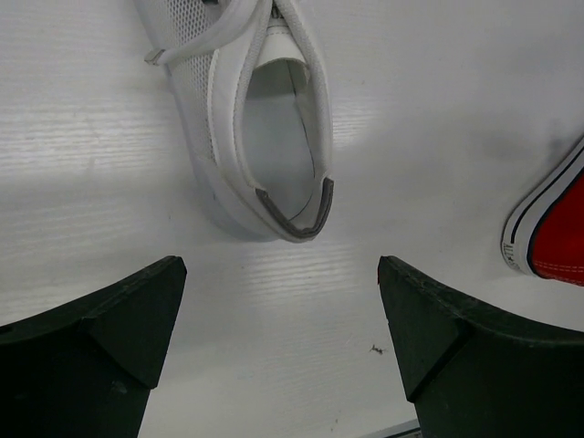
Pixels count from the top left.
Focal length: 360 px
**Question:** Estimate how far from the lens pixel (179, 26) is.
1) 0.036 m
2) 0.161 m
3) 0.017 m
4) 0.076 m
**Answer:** 2)

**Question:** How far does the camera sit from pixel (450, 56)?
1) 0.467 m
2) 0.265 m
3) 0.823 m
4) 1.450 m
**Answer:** 2)

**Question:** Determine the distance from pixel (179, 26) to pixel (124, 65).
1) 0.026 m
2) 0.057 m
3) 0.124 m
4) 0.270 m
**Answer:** 2)

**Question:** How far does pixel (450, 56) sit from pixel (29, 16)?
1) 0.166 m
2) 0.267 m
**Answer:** 2)

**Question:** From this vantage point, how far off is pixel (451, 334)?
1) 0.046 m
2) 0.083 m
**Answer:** 2)

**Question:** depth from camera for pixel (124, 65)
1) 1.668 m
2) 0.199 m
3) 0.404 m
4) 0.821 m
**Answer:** 2)

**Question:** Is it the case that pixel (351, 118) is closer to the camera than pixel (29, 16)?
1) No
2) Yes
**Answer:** 1)

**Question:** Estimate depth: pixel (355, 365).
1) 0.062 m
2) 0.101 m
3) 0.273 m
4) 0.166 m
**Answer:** 3)

